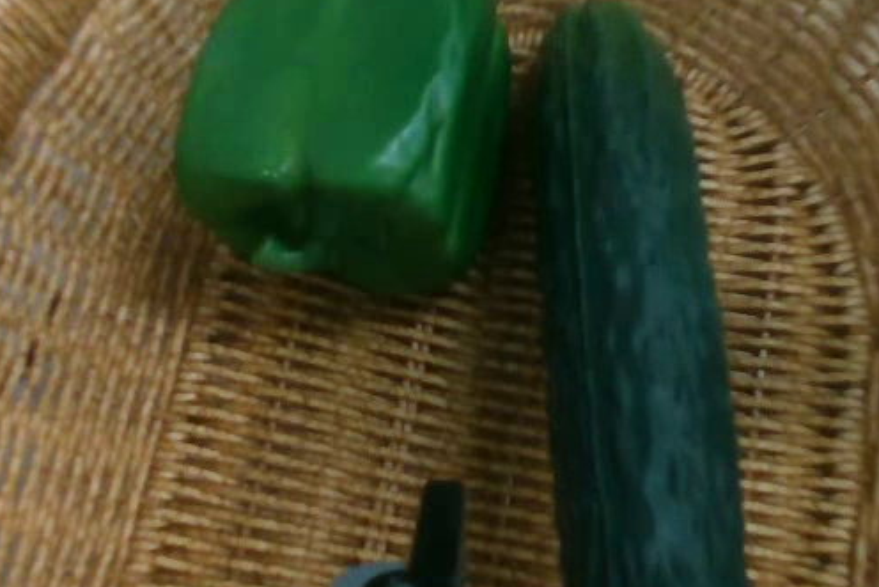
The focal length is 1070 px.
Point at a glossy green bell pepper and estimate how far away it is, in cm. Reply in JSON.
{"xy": [348, 98], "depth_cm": 22.6}
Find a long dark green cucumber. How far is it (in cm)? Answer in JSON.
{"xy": [635, 341], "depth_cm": 21.3}
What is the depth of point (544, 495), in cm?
26.5
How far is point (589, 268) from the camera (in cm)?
22.4
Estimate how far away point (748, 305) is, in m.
0.273
